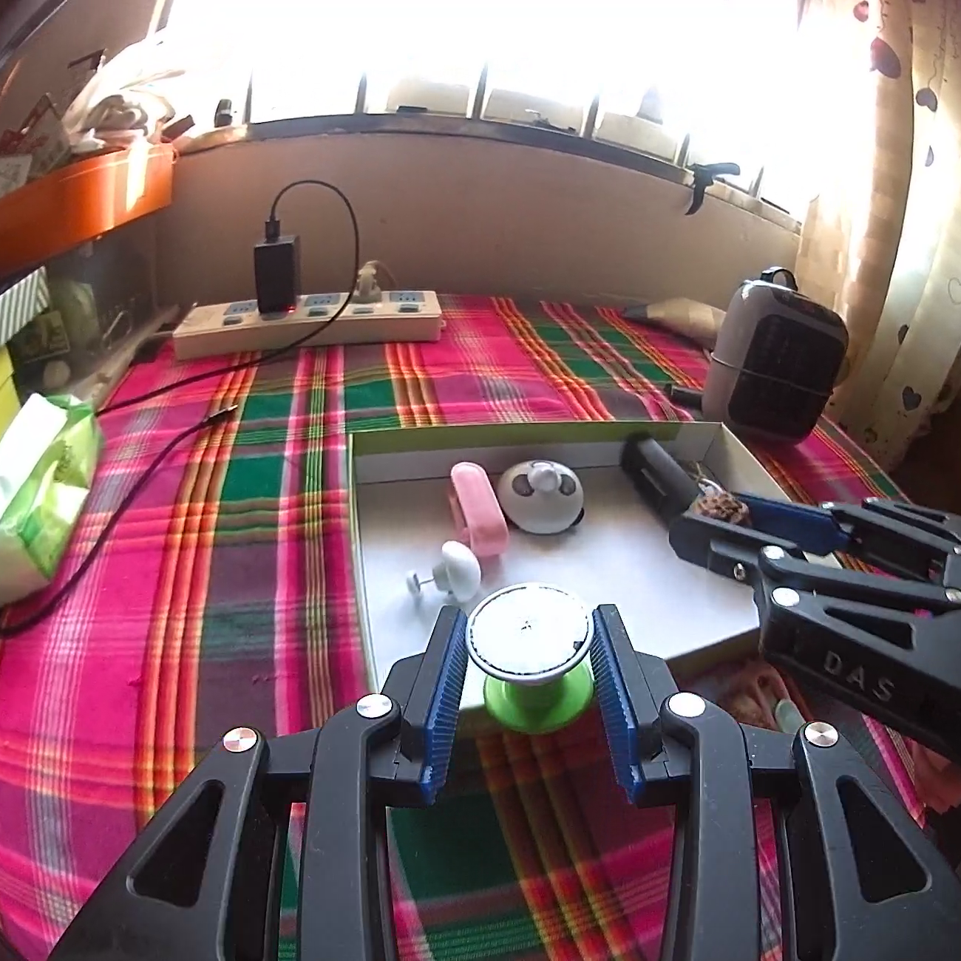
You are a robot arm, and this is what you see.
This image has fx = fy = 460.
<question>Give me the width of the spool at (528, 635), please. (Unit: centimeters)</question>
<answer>2.9</answer>
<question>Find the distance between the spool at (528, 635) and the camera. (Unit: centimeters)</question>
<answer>11.2</answer>
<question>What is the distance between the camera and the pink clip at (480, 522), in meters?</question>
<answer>0.204</answer>
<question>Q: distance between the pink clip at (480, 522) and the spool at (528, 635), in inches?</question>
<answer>3.9</answer>
